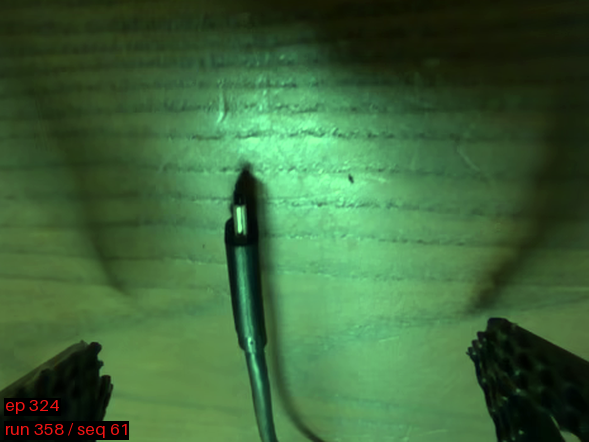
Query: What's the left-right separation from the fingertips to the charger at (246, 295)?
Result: 0.5cm to the left
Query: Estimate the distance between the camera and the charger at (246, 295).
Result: ~8.3cm
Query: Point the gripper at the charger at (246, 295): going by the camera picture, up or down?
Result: up
